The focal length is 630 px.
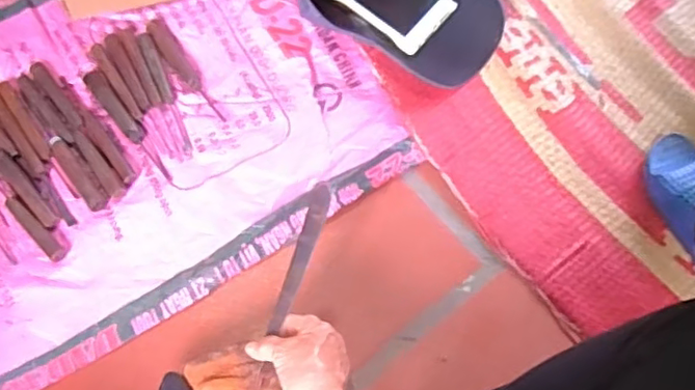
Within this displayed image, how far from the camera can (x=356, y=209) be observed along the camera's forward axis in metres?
0.78

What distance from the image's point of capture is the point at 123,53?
2.680ft

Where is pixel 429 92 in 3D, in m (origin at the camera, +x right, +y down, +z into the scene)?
(0.100, -0.127, 0.842)

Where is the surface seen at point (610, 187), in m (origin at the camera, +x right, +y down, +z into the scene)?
(0.315, -0.005, 0.813)

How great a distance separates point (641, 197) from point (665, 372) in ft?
1.36

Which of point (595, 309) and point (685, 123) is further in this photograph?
point (685, 123)

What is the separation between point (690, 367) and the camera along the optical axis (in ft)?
1.42

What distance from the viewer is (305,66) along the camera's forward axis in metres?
0.84

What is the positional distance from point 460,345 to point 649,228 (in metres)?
0.28

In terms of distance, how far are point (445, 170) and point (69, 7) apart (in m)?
0.52

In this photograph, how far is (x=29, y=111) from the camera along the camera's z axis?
0.77 m

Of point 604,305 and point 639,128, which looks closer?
point 604,305

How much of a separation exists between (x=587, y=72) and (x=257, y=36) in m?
0.43

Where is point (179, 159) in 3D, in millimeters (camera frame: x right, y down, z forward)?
(-210, -43, 774)

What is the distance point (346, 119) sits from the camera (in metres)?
0.81

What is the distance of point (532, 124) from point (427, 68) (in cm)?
14.9

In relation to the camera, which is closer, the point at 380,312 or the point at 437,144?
the point at 380,312

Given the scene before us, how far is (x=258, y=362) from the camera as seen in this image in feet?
2.02

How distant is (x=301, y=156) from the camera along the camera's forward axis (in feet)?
2.60

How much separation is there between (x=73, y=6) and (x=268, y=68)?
0.26 meters

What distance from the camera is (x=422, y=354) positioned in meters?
0.71
